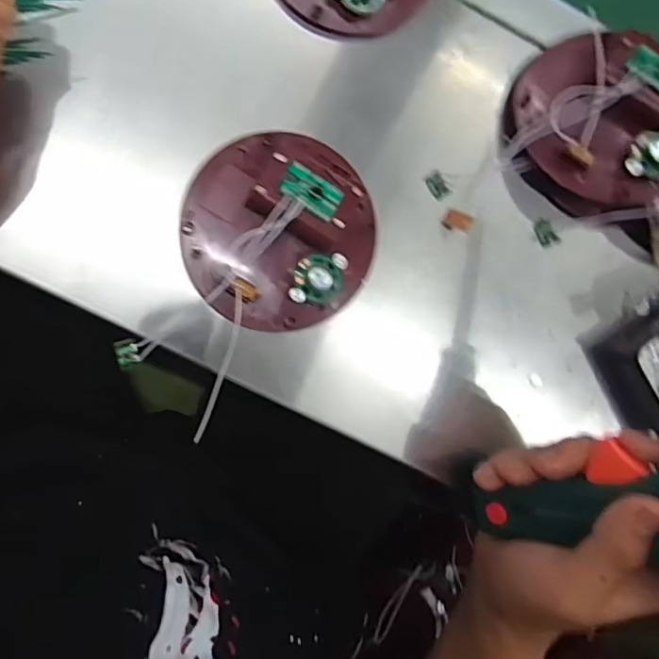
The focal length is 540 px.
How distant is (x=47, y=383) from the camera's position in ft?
1.316

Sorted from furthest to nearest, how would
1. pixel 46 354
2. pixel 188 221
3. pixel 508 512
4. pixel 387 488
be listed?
1. pixel 387 488
2. pixel 46 354
3. pixel 508 512
4. pixel 188 221

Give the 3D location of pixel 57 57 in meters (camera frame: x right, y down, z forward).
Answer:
(-0.172, -0.172, 0.296)

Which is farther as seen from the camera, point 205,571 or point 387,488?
point 387,488

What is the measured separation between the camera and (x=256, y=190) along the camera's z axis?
30.9 centimetres

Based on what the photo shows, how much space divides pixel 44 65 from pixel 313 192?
0.185 meters

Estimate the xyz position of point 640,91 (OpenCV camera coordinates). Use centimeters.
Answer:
(19.0, -15.4, 36.0)

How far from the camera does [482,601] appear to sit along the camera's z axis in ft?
1.174

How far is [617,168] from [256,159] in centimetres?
23.3

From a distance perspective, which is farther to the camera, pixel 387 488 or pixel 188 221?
pixel 387 488

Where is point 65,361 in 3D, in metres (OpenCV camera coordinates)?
(-0.216, 0.023, 0.413)

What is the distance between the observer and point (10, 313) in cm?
38.1

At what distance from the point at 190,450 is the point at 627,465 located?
30.4 centimetres

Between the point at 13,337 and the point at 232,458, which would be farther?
the point at 232,458

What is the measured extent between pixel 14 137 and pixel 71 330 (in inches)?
6.76

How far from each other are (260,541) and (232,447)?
76 millimetres

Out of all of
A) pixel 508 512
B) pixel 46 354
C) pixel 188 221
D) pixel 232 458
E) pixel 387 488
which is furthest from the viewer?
pixel 387 488

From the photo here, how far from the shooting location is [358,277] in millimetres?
348

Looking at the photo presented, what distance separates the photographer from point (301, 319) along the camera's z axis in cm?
33.8

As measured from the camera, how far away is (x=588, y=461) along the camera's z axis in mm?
324

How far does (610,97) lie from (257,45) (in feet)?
0.746

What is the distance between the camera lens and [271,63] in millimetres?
349

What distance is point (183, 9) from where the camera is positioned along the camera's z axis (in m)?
0.325
